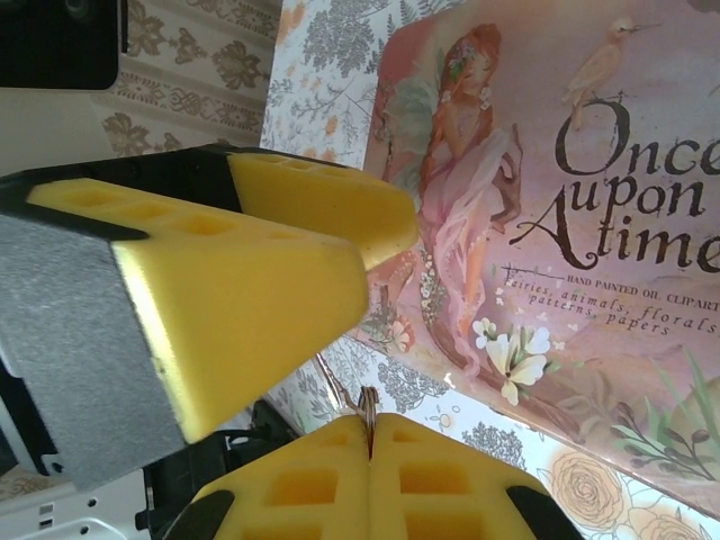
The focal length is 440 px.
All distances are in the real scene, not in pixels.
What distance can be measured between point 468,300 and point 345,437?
0.408 ft

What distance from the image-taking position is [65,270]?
6.5 centimetres

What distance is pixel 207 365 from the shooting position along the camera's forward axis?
2.65 inches

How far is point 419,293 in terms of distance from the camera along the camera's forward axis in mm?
217

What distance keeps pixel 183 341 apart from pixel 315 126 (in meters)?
0.448

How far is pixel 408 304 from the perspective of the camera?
8.73 inches

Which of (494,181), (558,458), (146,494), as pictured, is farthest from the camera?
(146,494)

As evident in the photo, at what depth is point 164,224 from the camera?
0.244 feet

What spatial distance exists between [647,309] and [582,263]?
0.086 ft

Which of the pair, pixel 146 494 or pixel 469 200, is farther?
pixel 146 494

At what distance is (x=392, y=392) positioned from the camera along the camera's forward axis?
0.353m

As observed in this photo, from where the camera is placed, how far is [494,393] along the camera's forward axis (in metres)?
0.179

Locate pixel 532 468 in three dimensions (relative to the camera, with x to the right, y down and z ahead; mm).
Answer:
(98, 115, 253)

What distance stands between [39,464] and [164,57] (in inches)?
24.61

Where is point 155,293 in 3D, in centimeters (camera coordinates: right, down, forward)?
(-3.0, 0.3, 6.2)

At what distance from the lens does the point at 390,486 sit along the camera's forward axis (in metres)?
0.064

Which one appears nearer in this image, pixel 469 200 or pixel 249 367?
pixel 249 367

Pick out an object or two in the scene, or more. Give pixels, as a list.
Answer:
- key (368,403)
